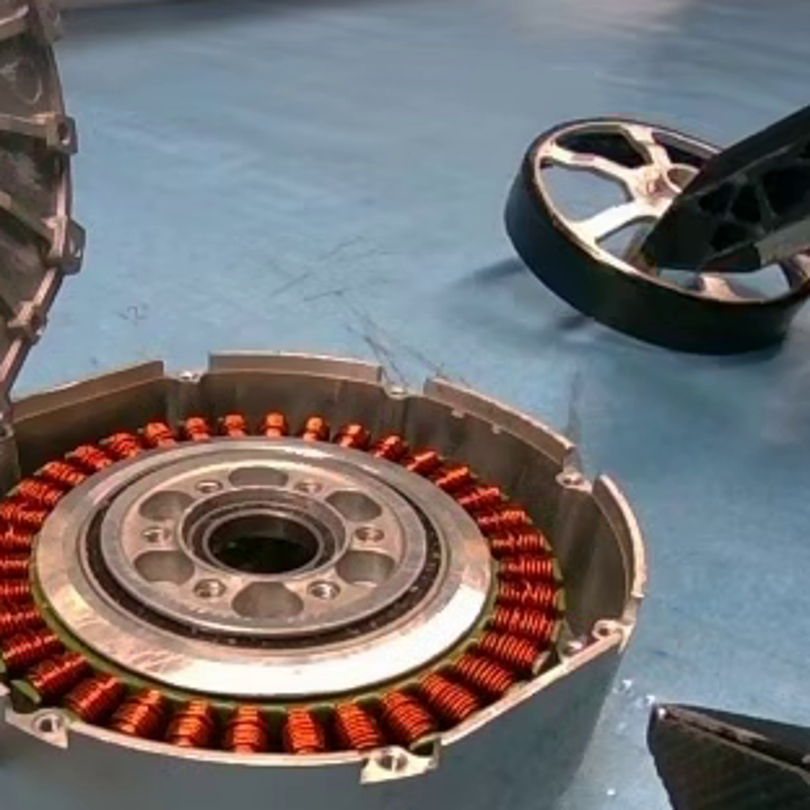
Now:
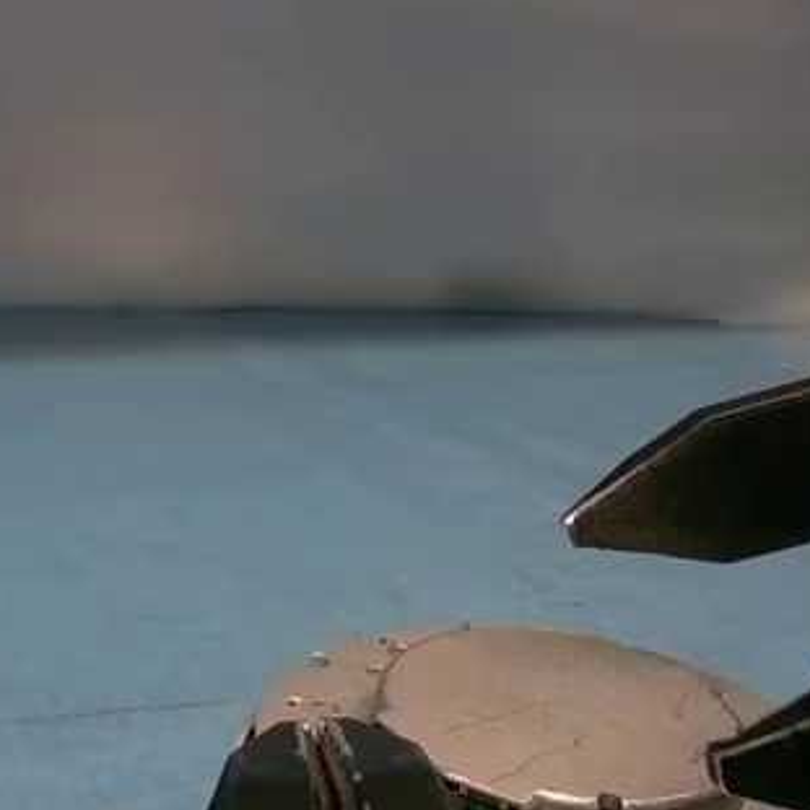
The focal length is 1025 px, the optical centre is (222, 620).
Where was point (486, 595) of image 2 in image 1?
[239, 297]
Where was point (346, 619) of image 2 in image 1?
[78, 347]
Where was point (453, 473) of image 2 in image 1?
[194, 172]
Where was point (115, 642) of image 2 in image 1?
out of view
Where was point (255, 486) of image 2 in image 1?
out of view
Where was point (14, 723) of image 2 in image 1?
out of view
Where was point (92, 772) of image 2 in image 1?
out of view
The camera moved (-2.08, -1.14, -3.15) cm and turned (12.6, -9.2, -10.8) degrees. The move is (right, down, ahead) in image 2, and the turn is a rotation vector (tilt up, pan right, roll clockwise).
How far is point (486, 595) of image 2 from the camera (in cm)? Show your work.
In image 1: (239, 297)
Lens distortion: small
Corrected for the turn = (239, 297) rotated by (-12.6, 9.2, 10.8) degrees = (439, 552)
Parallax in x = 439 - 486 = -47 px
Pixels from centre = 439 - 222 = 217 px
Depth = (focal length * move right - pixels from centre * move ahead) / parallax = (1025 * (-2.08) - 217 * (-3.15)) / (-47) = (-2132 - (-683.55)) / (-47) = -1448.45 / (-47) = 30.8 cm
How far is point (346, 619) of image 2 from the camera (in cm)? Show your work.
In image 1: (78, 347)
Lens distortion: small
Corrected for the turn = (78, 347) rotated by (-12.6, 9.2, 10.8) degrees = (276, 573)
Parallax in x = 276 - 346 = -70 px
Pixels from centre = 276 - 222 = 54 px
Depth = (focal length * move right - pixels from centre * move ahead) / parallax = (1025 * (-2.08) - 54 * (-3.15)) / (-70) = (-2132 - (-170.1)) / (-70) = -1961.9 / (-70) = 28.0 cm
